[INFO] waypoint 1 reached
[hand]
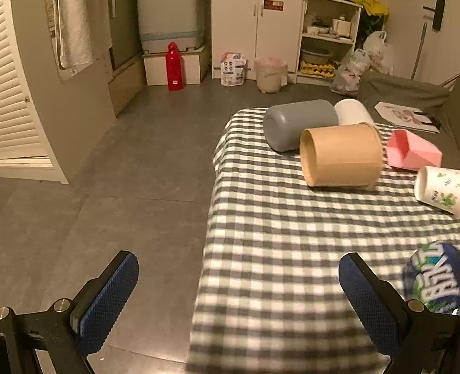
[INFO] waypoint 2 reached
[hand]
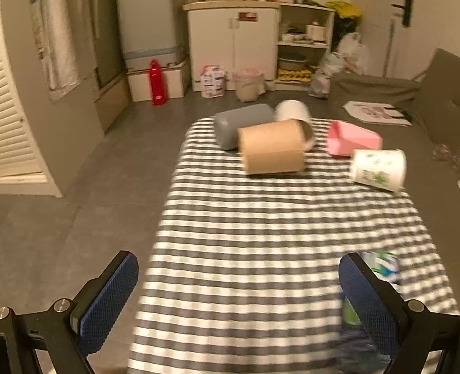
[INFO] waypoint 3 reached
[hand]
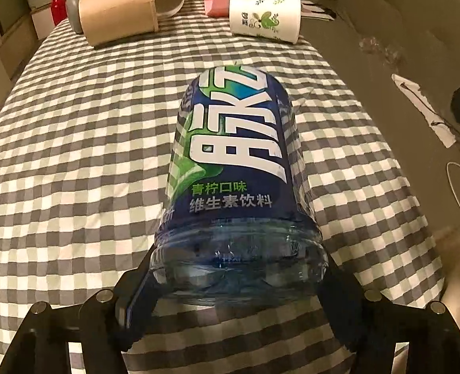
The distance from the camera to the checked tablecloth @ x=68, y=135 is sixteen centimetres.
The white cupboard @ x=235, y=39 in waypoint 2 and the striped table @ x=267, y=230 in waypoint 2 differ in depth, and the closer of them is the striped table.
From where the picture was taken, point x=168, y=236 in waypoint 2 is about thirty centimetres away.
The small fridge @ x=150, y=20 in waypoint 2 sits one hundred forty-nine centimetres from the camera.
